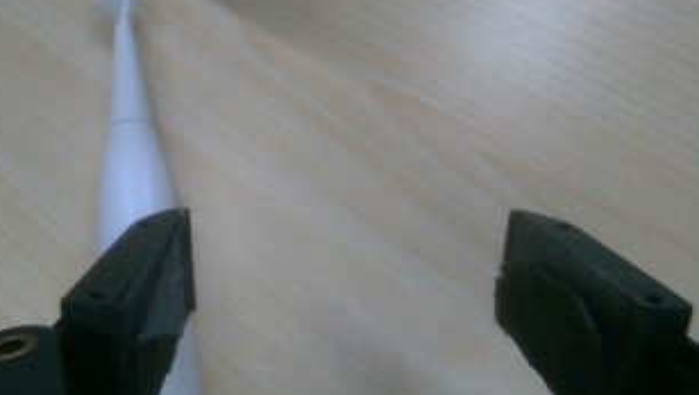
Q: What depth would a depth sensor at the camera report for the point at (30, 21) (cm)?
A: 20.2 cm
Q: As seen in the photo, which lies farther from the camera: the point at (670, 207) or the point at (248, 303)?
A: The point at (670, 207)
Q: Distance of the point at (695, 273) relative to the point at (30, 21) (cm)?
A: 27.6 cm
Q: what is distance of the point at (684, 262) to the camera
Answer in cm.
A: 17.9 cm
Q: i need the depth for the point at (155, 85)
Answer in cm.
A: 19.3 cm
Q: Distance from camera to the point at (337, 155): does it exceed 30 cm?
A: No
